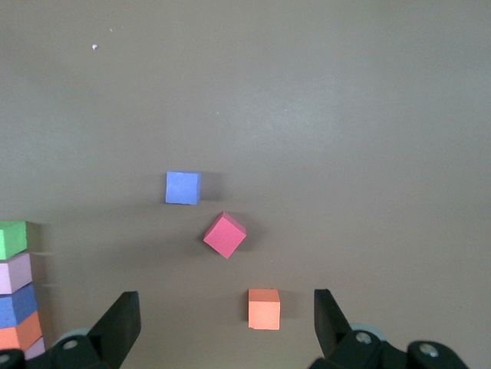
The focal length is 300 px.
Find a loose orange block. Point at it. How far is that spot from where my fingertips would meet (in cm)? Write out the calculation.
Where the fingertips would meet: pixel (227, 294), depth ≈ 16.4 cm
Loose orange block: pixel (265, 309), depth ≈ 58.5 cm
Forward = object depth − fingertip depth = 58.5 − 16.4 = 42.1 cm
Right of the fingertips ≈ 4.6 cm
Down from the fingertips ≈ 18.4 cm
Total distance = √(forward² + right² + down²) = √(42.1² + 4.6² + 18.4²) = 46.2 cm
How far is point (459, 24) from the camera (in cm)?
58.4
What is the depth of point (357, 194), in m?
0.62
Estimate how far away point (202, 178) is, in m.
0.61
